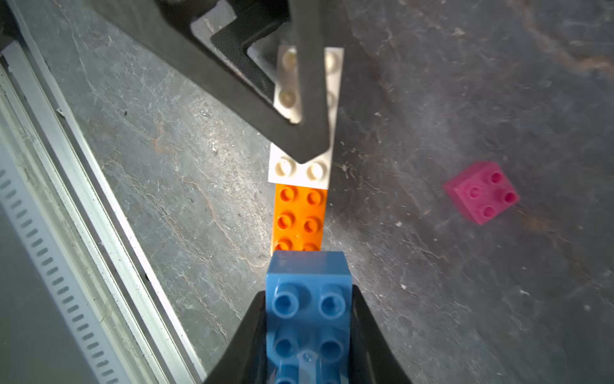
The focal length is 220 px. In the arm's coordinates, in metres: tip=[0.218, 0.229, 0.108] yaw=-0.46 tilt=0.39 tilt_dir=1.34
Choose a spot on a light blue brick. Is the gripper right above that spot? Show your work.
Light blue brick: pixel (309, 282)
Spot straight below the gripper: (303, 308)
Offset right in the image ~ 0.004 m
Offset up in the image ~ 0.020 m
Image right, in the arm's axes = (cos(yaw), sin(yaw)) = (cos(-0.46), sin(-0.46)) = (0.896, -0.444)
Image up, in the arm's axes = (-sin(yaw), cos(yaw)) = (0.444, 0.896)
Move = offset right * image right + offset up * image up = 0.004 * (0.896, -0.444) + 0.020 * (0.444, 0.896) = (0.012, 0.016) m
Target = tip + move = (0.218, 0.229) + (0.012, 0.016) = (0.230, 0.245) m
Distance to move = sqrt(0.012**2 + 0.016**2) = 0.02000 m
Lined up (within 0.02 m)? 0.02000 >= 0.02, so no
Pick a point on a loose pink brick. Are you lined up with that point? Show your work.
Loose pink brick: pixel (482, 192)
Spot straight below the gripper: (303, 308)
Offset right in the image ~ 0.120 m
Offset up in the image ~ 0.041 m
Image right, in the arm's axes = (cos(yaw), sin(yaw)) = (cos(-0.46), sin(-0.46)) = (0.896, -0.444)
Image up, in the arm's axes = (-sin(yaw), cos(yaw)) = (0.444, 0.896)
Move = offset right * image right + offset up * image up = 0.120 * (0.896, -0.444) + 0.041 * (0.444, 0.896) = (0.126, -0.017) m
Target = tip + move = (0.218, 0.229) + (0.126, -0.017) = (0.344, 0.212) m
Distance to move = sqrt(0.126**2 + (-0.017)**2) = 0.127 m
Lined up (within 0.02 m)? 0.127 >= 0.02, so no
